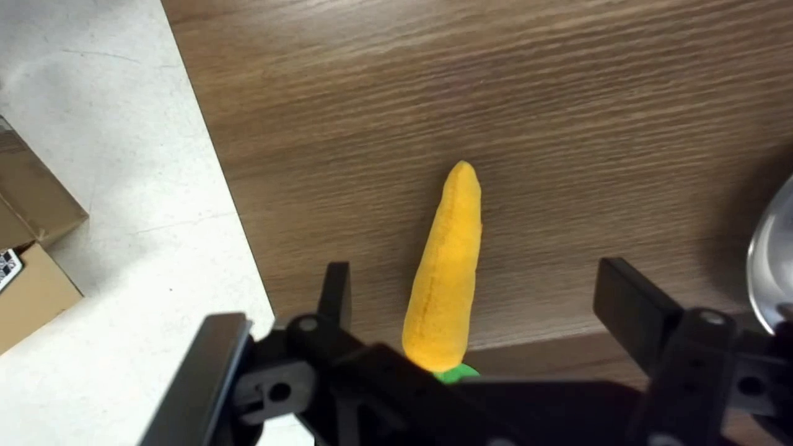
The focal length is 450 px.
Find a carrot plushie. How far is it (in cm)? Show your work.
Position in the image: (442, 296)
Opposite edges: (419, 265), (475, 273)
Size in pixels = √((475 − 419)² + (273 − 265)²) = 57 px
Actual size ≈ 2.5 cm
Depth = focal length × actual size / size in pixels = 450 × 2.5 / 57 = 19.7 cm
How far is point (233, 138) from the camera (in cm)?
24.9
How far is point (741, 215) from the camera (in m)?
0.236
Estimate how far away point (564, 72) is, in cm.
21.8
